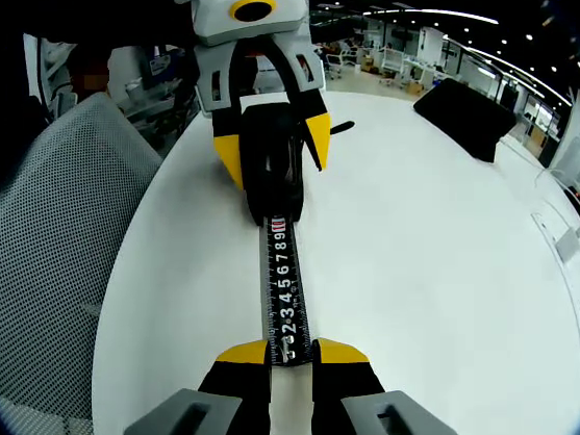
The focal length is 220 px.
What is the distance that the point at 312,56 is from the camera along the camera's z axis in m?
0.14

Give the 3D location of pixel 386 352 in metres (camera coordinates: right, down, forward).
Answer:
(0.063, 0.086, 0.113)

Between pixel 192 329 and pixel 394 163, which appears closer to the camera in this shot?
pixel 192 329

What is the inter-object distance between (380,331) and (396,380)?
3.7 cm

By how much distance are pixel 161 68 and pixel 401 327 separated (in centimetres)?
282.7

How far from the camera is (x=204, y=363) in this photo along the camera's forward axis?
112 millimetres

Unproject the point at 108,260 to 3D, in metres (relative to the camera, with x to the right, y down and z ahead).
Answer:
(-0.205, 0.045, 0.184)

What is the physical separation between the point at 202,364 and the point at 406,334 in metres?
0.14

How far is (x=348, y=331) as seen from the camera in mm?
126

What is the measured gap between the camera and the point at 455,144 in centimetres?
30.1

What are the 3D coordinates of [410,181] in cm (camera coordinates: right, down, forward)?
(13.7, -4.3, 22.4)

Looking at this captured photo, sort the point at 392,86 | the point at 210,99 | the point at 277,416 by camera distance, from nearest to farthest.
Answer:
the point at 277,416 → the point at 210,99 → the point at 392,86

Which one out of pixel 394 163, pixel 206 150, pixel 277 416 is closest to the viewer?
pixel 277 416

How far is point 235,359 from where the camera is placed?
0.08 metres

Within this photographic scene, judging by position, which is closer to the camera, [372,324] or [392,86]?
[372,324]

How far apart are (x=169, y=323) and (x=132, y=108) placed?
4.549 feet

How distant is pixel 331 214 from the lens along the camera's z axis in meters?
0.19

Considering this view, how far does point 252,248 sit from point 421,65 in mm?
4429

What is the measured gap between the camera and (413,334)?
4.68 inches

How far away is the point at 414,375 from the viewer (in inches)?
3.91

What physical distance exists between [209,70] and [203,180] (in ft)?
0.42

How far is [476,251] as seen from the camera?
158 mm

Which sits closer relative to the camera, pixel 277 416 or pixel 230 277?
pixel 277 416
